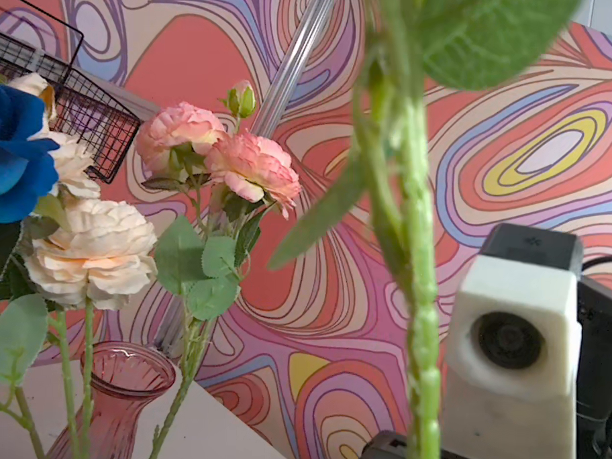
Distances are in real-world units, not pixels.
From the spot at pixel (x=280, y=114) to the spot at pixel (x=62, y=159) it is 79.9 centimeters.
From the spot at pixel (x=368, y=263) to the spot at pixel (x=81, y=86) it is 52.7 centimeters.
From the spot at pixel (x=33, y=143) to the spot at pixel (x=313, y=314) it is 77.4 centimeters.
The spot at pixel (x=280, y=114) has a depth from the camera of 104.4 centimeters.
Along the optical axis, the spot at pixel (x=62, y=159) is offset behind the spot at pixel (x=33, y=143) by 5.6 centimeters.
